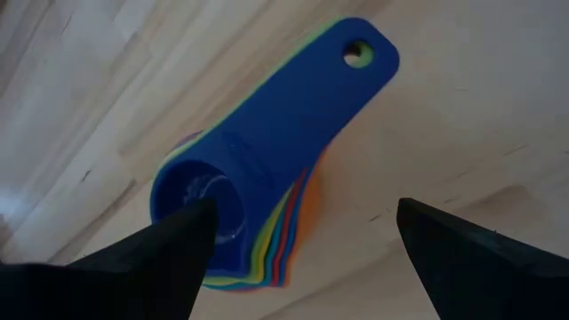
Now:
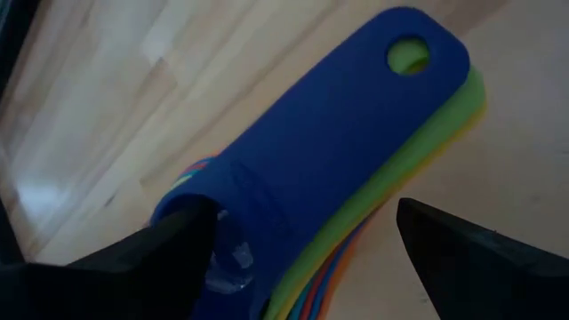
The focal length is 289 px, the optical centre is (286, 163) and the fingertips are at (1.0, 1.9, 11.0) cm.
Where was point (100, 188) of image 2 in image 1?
[76, 163]
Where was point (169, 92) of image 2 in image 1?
[145, 64]
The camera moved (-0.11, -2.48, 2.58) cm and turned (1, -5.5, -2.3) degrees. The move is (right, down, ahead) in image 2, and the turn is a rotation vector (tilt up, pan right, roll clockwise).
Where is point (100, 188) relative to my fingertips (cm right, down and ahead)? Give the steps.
Same point in image 1: (76, 163)
Lens distortion: small
Corrected for the turn = (76, 163) rotated by (-1, 5.5, 2.3) degrees = (116, 161)
Parallax in y = 161 − 188 = -27 px
Pixels from centre = 161 − 163 = -2 px
Depth = (focal length × move down − pixels from centre × move ahead) ÷ parallax = (289 × (-2.48) − (-2) × 2.58) ÷ (-27) = (-716.72 − (-5.16)) ÷ (-27) = -711.56 ÷ (-27) = 26.4 cm
Right of the camera ≈ -17.2 cm
Down from the camera ≈ 2.3 cm
Offset = (right, down, depth) − fingertips = (-17.2, 2.3, 26.4) − (1.0, 1.9, 11.0) = (-18.2, 0.4, 15.4) cm
Is that point where the fingertips would close? no
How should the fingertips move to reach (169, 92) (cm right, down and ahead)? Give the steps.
Same point in image 1: (145, 64)
Lens distortion: small
Corrected for the turn = (145, 64) rotated by (-1, 5.5, 2.3) degrees = (182, 69)
Parallax in y = 69 − 92 = -23 px
Pixels from centre = 69 − 163 = -94 px
Depth = (focal length × move down − pixels from centre × move ahead) ÷ parallax = (289 × (-2.48) − (-94) × 2.58) ÷ (-23) = (-716.72 − (-242.52)) ÷ (-23) = -474.2 ÷ (-23) = 20.6 cm
Right of the camera = (x − centre x) × depth ÷ focal length = (169 − 286) × 20.6 ÷ 289 = -8.3 cm
Down from the camera = (y − centre y) × depth ÷ focal length = (92 − 163) × 20.6 ÷ 289 = -5.1 cm
Offset = (right, down, depth) − fingertips = (-8.3, -5.1, 20.6) − (1.0, 1.9, 11.0) = (-9.3, -7.0, 9.6) cm
Is that point where the fingertips would close? no
